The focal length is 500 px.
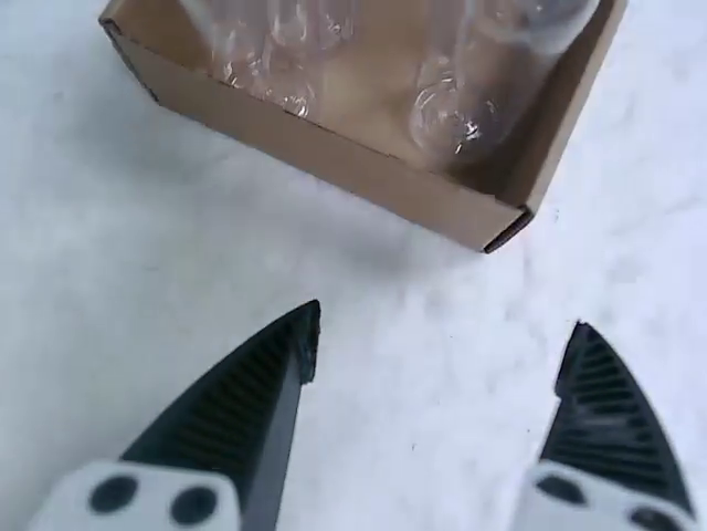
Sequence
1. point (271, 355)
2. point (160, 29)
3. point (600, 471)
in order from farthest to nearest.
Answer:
point (160, 29)
point (271, 355)
point (600, 471)

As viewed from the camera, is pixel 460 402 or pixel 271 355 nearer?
pixel 271 355

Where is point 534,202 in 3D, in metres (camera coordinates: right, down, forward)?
(0.054, -0.020, 0.160)

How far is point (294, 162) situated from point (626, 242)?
0.146 metres

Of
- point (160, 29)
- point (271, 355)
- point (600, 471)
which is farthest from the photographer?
point (160, 29)

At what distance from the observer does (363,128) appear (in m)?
0.224

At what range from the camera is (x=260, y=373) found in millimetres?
108

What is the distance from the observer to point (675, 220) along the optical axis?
0.216 meters

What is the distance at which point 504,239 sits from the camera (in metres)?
0.184

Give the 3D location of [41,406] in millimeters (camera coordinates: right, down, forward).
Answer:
(-126, 55, 195)

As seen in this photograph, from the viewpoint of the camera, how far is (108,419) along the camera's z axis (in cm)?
19.4

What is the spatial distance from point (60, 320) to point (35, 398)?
31mm

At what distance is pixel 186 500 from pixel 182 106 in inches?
6.98

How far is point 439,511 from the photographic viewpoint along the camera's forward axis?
188 mm

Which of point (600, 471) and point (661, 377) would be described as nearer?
point (600, 471)

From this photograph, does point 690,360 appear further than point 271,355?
Yes

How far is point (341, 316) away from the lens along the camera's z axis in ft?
0.671

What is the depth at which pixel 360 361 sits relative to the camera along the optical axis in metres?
0.200

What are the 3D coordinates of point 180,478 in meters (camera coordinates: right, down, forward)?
(-0.028, 0.032, 0.076)

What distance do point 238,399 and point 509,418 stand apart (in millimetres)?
130

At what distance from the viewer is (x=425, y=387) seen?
19.8cm

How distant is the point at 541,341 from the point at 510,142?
0.088 m

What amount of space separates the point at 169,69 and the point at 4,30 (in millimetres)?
130
